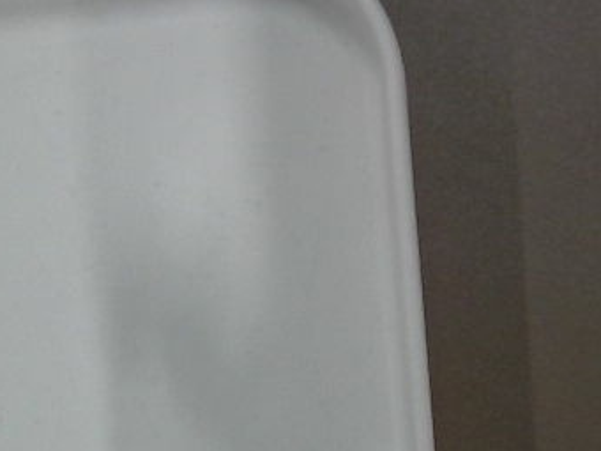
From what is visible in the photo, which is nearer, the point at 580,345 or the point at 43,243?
the point at 580,345

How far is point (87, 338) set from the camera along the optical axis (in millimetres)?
187

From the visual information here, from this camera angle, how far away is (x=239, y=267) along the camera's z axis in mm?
180

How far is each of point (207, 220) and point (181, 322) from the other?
23mm

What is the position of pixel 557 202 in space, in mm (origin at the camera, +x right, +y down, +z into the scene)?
(53, -5, 165)

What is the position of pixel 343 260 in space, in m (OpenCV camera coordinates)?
(0.009, 0.008, 0.174)

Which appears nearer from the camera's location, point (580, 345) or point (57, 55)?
point (580, 345)

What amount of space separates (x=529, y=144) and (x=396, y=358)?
5.3cm

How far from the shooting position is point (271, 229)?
0.584 feet

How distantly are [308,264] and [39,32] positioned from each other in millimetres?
76

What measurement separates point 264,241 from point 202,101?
33 millimetres

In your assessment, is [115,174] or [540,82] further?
[115,174]

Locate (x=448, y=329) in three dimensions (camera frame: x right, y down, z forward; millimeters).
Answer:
(31, 22, 171)

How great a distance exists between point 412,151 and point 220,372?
64 mm

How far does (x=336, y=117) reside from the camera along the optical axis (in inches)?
6.84

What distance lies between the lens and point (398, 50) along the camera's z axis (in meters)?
0.17

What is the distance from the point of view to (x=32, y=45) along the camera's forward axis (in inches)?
7.36

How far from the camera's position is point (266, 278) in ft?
0.58

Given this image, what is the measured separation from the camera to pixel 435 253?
17.1 centimetres

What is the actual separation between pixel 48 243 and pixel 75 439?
0.145ft

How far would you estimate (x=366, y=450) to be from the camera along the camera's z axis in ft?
0.57
